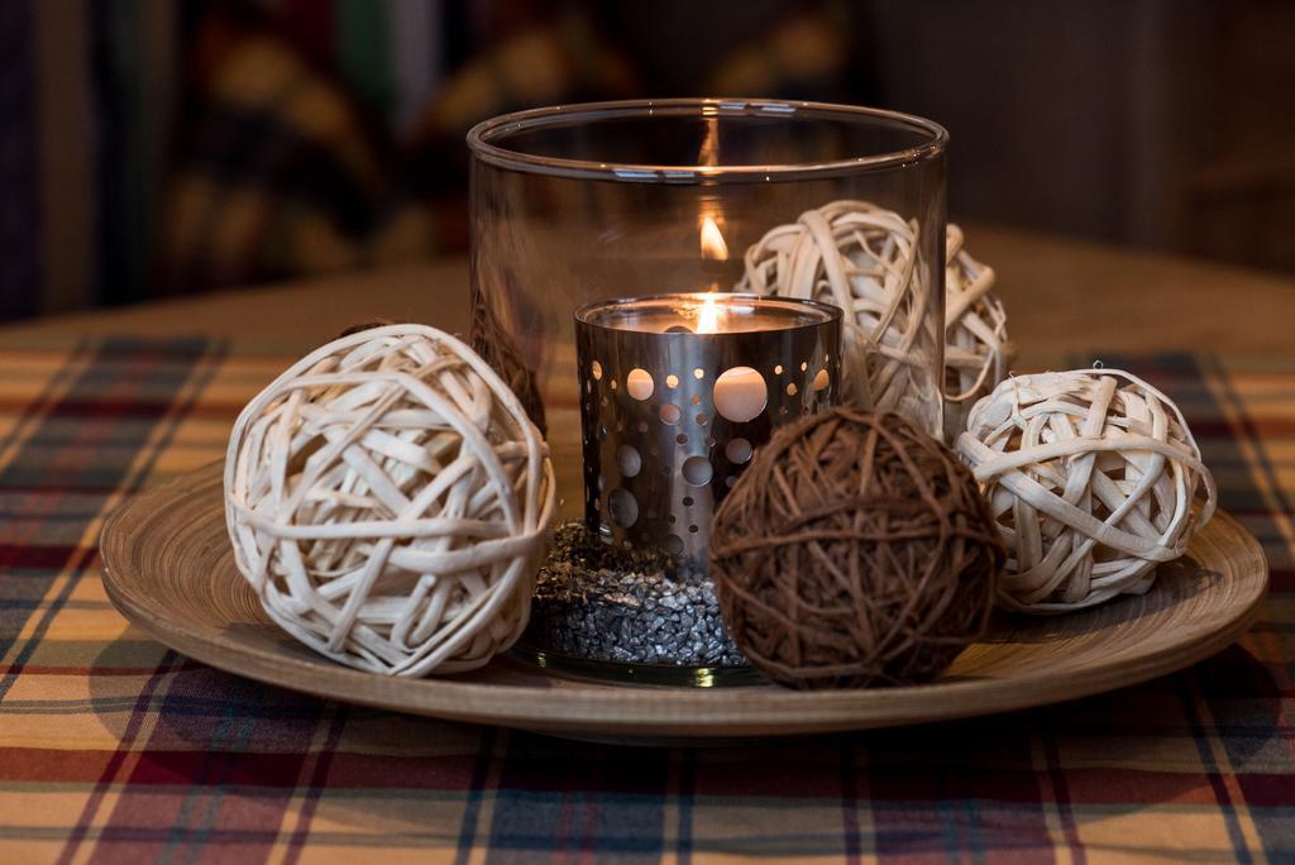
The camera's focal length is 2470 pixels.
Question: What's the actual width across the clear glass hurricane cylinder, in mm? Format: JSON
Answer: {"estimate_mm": 142}

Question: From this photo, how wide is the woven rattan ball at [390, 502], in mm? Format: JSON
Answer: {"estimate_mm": 90}

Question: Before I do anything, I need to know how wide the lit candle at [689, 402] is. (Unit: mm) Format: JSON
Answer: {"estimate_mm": 89}

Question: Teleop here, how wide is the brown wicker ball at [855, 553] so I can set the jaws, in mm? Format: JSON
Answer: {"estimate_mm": 78}

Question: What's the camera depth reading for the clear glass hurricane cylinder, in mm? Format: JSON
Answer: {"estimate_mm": 772}

